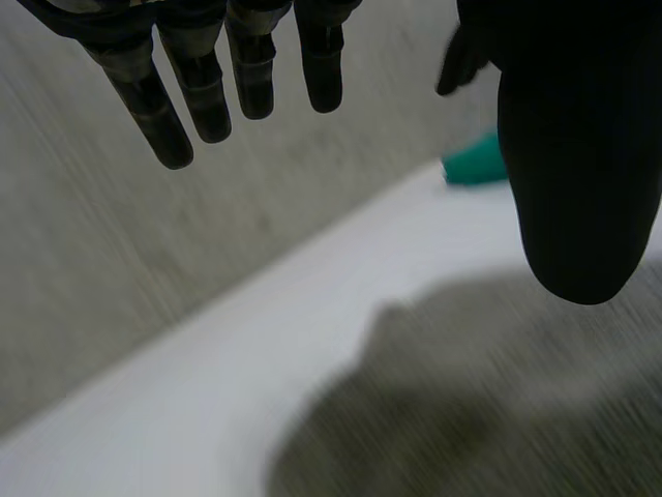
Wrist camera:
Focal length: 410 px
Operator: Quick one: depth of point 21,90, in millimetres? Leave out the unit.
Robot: 532
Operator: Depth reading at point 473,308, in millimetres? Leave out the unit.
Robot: 299
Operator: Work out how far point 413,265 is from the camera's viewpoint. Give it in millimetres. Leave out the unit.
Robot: 402
